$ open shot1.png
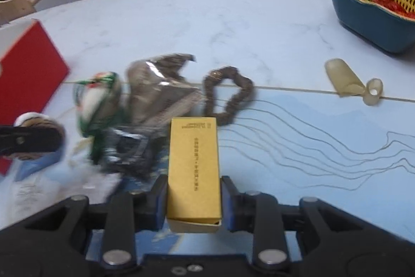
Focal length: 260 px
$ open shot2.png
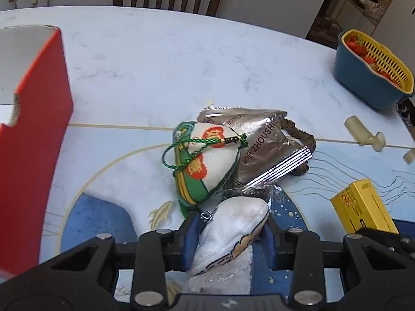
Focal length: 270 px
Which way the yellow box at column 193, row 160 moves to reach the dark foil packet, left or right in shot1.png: left.
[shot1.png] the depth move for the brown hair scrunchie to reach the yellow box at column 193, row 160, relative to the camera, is closer
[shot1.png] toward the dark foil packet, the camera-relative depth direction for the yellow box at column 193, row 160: farther
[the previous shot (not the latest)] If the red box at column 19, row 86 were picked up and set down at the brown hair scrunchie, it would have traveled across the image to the right.
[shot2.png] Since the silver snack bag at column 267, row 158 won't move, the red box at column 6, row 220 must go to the right in the image to meet it.
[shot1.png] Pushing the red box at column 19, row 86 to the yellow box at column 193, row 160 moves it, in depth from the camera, closer
